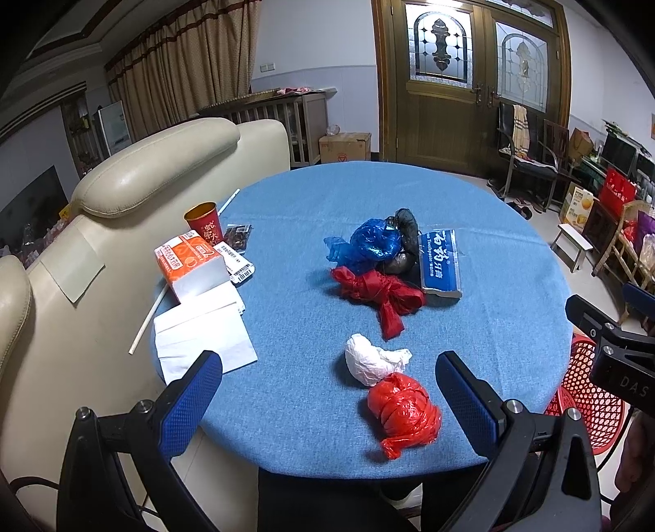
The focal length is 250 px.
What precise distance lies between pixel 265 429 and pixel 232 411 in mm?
46

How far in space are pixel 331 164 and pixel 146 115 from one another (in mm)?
3727

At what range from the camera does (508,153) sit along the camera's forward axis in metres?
1.631

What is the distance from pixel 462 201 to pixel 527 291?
0.323 m

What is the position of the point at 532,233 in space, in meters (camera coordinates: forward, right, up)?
(0.443, 0.493, 0.113)

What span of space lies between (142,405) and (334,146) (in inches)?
94.90

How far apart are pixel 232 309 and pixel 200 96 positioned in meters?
3.305

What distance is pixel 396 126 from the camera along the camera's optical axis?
7.227 feet

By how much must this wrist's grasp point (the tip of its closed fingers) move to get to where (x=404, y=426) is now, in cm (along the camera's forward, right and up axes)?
(5.6, 6.8, -9.2)

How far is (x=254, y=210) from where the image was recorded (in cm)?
57.9

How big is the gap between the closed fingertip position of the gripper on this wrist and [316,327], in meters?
0.191

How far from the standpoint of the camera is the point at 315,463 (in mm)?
196

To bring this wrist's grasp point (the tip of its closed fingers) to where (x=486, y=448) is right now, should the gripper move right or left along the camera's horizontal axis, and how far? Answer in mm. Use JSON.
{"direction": "right", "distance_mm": 53}

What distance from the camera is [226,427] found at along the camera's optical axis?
0.225 metres

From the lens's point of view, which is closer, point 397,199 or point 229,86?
point 397,199

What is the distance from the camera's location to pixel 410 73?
175.4cm

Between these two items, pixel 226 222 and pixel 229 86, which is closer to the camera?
pixel 226 222

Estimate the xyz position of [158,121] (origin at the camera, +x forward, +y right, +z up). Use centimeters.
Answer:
(245.2, -241.0, 228.6)

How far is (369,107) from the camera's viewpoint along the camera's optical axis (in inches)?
82.85

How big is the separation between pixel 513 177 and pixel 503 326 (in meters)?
2.792

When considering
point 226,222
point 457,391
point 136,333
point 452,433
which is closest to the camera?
point 457,391

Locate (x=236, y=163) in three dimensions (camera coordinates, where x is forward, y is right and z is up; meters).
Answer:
(0.688, -0.283, 0.367)

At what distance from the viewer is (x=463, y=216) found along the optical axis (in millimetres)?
500

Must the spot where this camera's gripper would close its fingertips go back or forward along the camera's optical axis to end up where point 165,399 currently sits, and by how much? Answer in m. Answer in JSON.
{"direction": "back", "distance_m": 0.063}

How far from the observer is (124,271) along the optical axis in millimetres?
390

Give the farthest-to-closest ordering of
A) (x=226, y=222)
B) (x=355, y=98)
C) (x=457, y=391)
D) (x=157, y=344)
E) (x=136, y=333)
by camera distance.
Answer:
(x=355, y=98)
(x=226, y=222)
(x=136, y=333)
(x=157, y=344)
(x=457, y=391)
